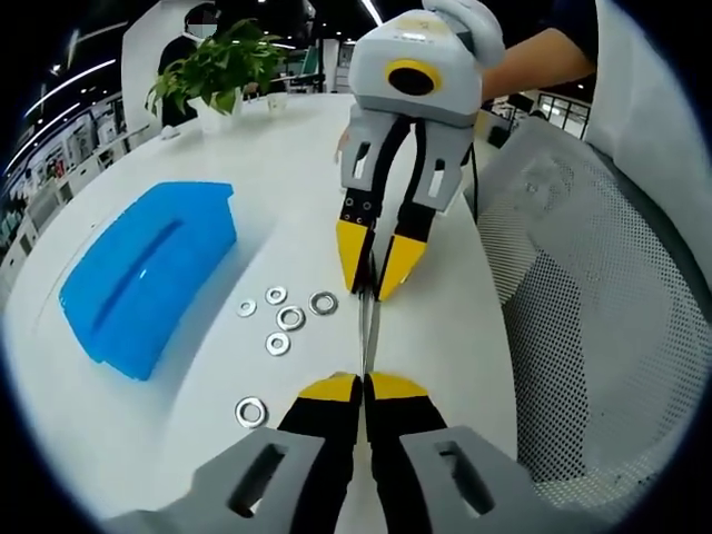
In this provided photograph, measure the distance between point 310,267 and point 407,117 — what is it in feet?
0.428

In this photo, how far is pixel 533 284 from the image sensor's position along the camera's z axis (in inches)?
7.64

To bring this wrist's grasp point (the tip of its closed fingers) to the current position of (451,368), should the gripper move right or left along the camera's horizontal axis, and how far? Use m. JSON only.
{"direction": "right", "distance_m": 0.055}

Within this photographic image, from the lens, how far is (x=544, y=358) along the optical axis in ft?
0.472

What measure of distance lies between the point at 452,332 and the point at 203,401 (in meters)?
0.168

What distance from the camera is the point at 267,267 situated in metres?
0.176

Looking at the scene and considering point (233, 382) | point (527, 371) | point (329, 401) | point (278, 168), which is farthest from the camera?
point (278, 168)

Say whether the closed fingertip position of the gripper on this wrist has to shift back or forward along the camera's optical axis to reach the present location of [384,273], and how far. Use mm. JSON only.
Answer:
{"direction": "forward", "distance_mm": 34}

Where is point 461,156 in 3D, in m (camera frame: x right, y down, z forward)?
(0.064, -0.070, 0.125)

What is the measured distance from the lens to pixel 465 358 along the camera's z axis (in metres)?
0.135

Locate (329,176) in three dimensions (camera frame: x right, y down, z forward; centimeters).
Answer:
(-3.7, -12.2, 29.3)

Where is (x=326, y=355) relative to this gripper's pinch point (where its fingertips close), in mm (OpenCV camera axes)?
(-22, -6, 17)

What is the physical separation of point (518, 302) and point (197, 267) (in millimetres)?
296

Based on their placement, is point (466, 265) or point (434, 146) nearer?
point (434, 146)

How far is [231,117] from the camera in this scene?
49.3 centimetres

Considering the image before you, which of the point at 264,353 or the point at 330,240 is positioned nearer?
the point at 264,353

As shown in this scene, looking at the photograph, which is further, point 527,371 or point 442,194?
point 527,371

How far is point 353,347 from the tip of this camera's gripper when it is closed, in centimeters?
2.5

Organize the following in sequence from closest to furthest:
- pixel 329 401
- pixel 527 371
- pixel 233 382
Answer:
pixel 329 401 → pixel 233 382 → pixel 527 371

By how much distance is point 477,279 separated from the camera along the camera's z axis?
0.185 meters

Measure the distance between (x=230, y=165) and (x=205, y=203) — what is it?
187mm

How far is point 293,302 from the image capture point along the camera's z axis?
0.513 feet

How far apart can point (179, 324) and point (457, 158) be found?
22.1 centimetres

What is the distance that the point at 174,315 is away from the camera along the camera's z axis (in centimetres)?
12.7

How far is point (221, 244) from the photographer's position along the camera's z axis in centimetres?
17.3

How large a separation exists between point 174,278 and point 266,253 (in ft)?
0.268

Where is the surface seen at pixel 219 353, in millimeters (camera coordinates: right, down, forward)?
(-88, 54, 123)
